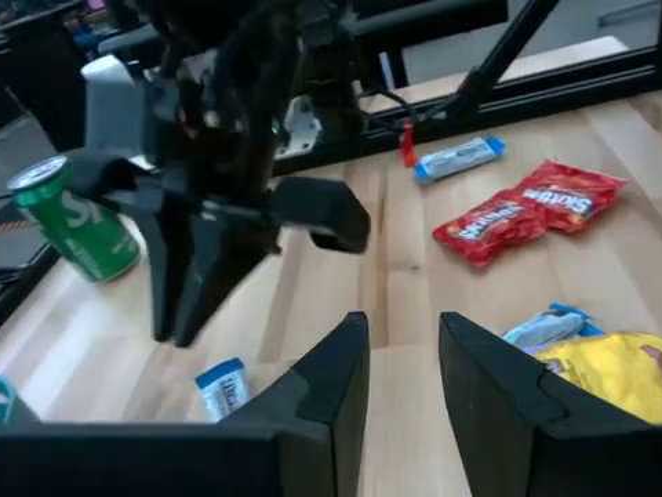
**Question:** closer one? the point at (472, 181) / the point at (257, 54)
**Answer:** the point at (257, 54)

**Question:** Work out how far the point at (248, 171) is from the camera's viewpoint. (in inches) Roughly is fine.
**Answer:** 10 inches

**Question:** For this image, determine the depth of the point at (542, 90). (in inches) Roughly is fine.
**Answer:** 19 inches

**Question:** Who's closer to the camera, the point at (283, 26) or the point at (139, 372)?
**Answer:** the point at (283, 26)

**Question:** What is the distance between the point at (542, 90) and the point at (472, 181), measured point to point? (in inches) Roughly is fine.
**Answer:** 7 inches

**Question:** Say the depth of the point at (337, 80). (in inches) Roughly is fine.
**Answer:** 19 inches

